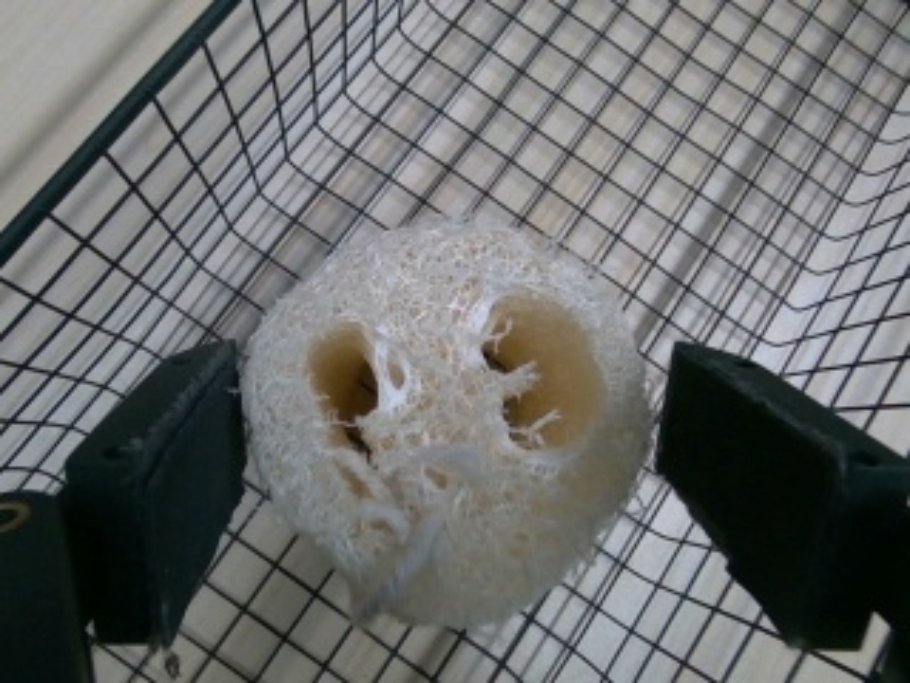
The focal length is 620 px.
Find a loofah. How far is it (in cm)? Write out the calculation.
Pixel: (445, 405)
Edge pixels: (296, 527), (614, 297)
Size in the image = √((614 - 296)² + (527 - 297)²) = 392 px
Actual size ≈ 5.9 cm
Distance from the camera = focal length × actual size / size in the image = 620 × 5.9 / 392 = 9.3 cm
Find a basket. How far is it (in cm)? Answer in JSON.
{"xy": [743, 146], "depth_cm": 19.4}
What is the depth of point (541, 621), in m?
0.165
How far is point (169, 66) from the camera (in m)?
0.102
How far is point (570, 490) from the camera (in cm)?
8.8
